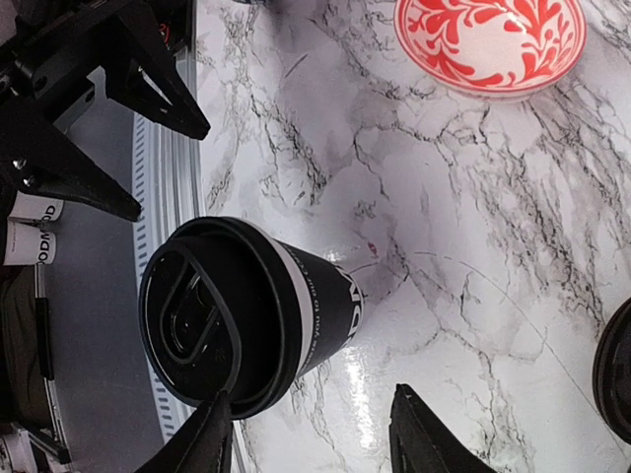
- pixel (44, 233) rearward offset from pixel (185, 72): 130 millimeters
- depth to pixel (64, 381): 450 millimeters
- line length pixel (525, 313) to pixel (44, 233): 687 millimeters
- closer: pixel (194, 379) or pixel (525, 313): pixel (194, 379)
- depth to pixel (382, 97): 234 millimeters
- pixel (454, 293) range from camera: 194 millimeters
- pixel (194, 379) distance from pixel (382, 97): 219 millimeters
